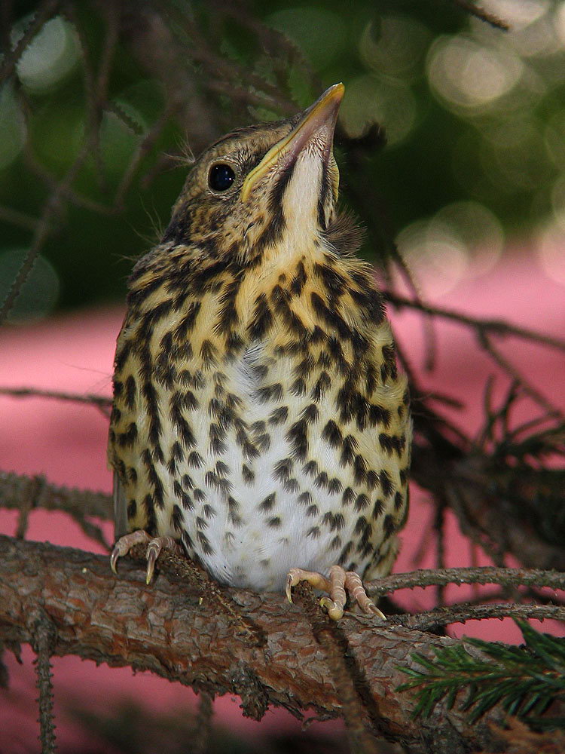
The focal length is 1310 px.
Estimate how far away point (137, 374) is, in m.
0.332
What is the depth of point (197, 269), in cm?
33.6
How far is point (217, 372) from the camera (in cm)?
31.9
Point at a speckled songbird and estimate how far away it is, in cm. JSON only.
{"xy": [264, 378], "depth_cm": 31.7}
